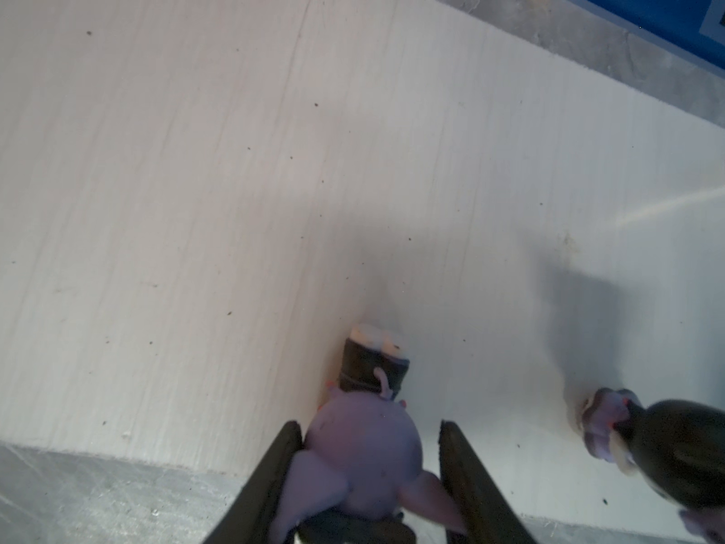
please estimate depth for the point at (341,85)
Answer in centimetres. 12.5 centimeters
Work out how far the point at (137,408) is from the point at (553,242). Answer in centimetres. 17.5 centimeters
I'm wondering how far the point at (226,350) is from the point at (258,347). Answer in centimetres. 1.1 centimeters
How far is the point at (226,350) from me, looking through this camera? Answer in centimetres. 11.1 centimeters
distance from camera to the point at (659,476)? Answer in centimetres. 9.7 centimeters
